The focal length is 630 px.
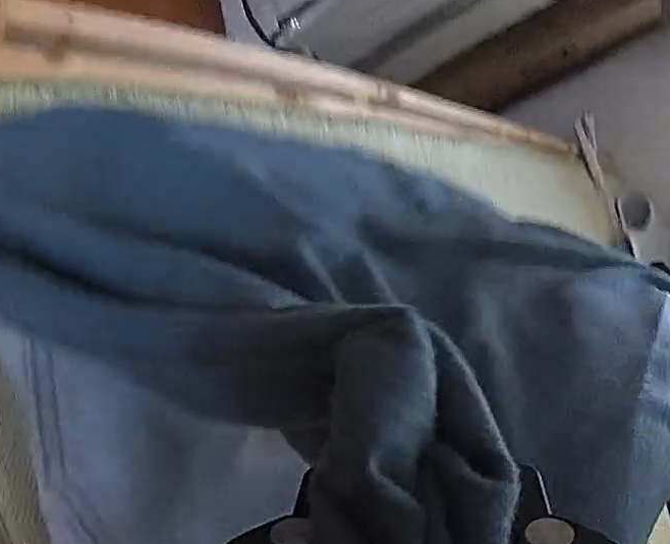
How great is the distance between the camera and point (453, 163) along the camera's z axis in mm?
629

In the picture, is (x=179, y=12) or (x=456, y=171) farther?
(x=179, y=12)

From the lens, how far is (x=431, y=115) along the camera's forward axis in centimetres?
62.8

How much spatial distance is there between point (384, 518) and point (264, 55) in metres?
0.414

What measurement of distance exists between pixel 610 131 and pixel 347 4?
33.95 inches

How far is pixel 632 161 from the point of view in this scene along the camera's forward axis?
137.6 cm

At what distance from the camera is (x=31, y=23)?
0.954 feet

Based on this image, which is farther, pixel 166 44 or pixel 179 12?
pixel 179 12

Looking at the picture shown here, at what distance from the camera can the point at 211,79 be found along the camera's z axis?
0.402 metres

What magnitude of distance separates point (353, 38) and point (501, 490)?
902mm

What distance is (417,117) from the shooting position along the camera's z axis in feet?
1.973

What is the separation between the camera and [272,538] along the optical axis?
8.7 cm

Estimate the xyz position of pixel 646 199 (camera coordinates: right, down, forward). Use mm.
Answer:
(579, -135, 1071)

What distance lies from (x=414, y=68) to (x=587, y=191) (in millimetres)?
369

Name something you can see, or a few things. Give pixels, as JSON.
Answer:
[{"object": "blue garment", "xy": [222, 259]}]

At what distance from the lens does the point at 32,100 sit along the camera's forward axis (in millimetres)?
281

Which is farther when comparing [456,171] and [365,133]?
[456,171]

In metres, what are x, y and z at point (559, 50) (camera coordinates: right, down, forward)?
(0.463, -0.466, 1.203)
